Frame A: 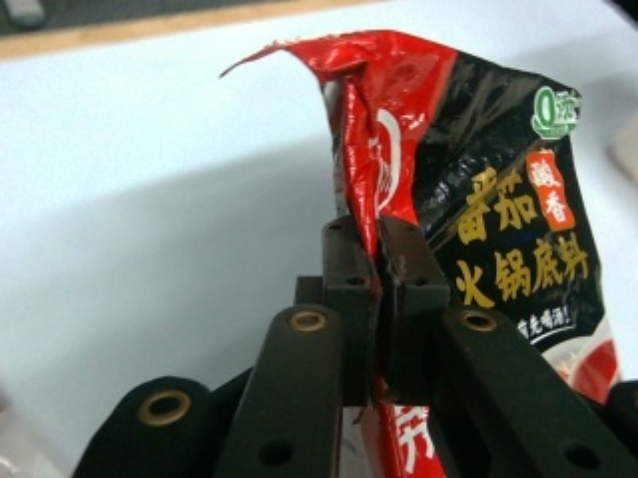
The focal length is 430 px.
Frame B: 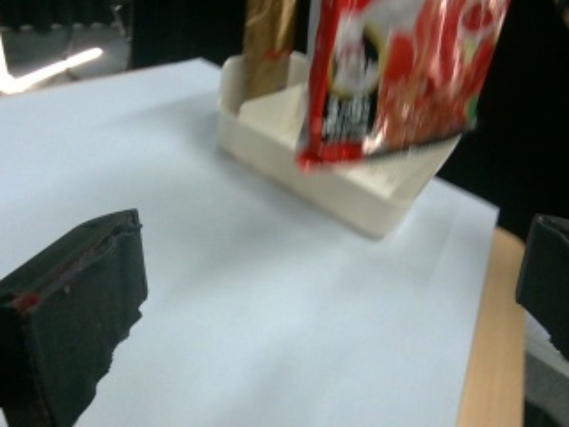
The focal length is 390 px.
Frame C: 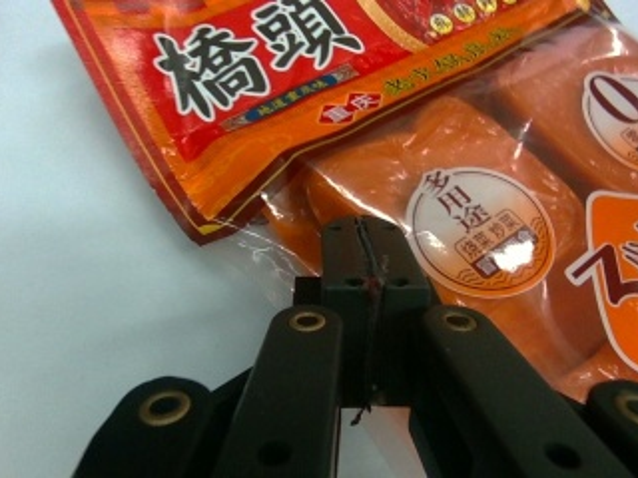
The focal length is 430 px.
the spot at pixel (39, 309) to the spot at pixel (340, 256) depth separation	2.6 centimetres.
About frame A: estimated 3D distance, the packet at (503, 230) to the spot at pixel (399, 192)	4.4 centimetres.
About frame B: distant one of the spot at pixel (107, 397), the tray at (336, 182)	The tray at (336, 182).
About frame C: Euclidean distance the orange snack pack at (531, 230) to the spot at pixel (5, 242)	13.7 centimetres.
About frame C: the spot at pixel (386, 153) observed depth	11.6 centimetres.
